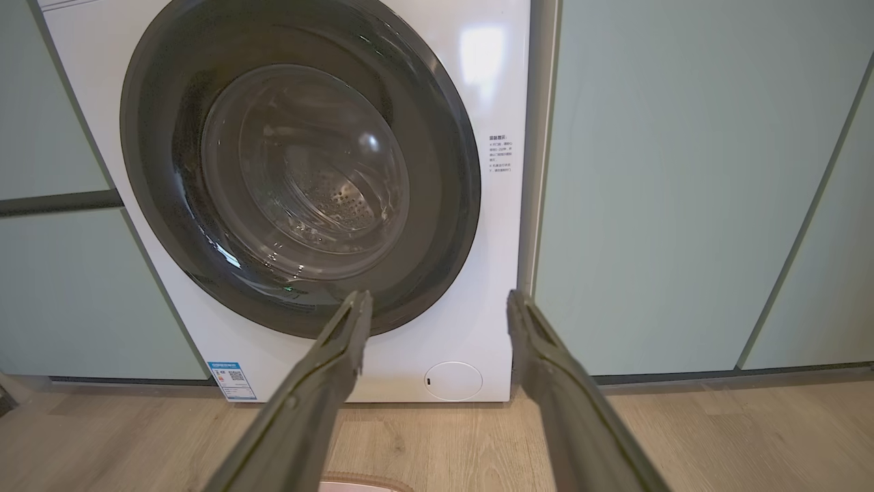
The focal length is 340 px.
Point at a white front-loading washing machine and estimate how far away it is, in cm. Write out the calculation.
Pixel: (308, 121)
Endpoints: (123, 200), (520, 200)
Apparent span = 520 - 123 = 397 px
Physical span ≈ 60.5 cm
Depth = focal length * physical span / apparent span = 340 * 60.5 / 397 = 51.8 cm
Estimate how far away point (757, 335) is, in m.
0.634
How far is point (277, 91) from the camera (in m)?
0.451
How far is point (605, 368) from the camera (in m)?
0.663
